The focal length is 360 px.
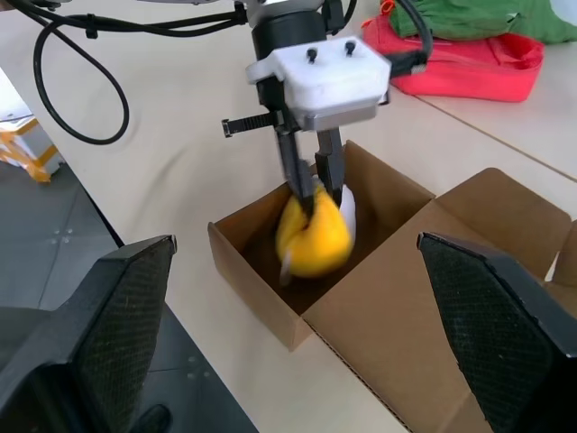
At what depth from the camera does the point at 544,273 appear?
239mm

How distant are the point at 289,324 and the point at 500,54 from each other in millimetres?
488

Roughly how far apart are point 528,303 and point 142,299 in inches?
3.01

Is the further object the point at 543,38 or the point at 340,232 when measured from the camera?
the point at 543,38

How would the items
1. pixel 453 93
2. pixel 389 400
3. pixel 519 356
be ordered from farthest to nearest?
pixel 453 93 → pixel 389 400 → pixel 519 356

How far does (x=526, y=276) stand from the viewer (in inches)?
2.68

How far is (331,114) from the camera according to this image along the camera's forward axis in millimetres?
153

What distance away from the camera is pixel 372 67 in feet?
0.49

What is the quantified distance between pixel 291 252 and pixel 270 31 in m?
0.15

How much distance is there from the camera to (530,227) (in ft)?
0.78

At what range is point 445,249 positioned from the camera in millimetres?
88

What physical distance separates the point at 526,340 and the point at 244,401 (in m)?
0.20

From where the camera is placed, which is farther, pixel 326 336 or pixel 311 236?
pixel 311 236

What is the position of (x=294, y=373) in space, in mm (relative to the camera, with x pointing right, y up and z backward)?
(9, -106, -237)

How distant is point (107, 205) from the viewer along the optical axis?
1.128 ft

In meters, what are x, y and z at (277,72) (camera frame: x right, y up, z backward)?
(-0.002, 0.071, -0.173)

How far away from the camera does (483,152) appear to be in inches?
15.34

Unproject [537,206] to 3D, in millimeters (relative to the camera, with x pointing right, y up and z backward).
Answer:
(171, 7, -232)

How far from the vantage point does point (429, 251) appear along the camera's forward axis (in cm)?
9.9

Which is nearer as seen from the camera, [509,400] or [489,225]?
[509,400]

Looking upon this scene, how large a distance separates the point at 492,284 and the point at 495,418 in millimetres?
27

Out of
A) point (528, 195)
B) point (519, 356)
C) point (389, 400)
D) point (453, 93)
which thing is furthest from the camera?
point (453, 93)
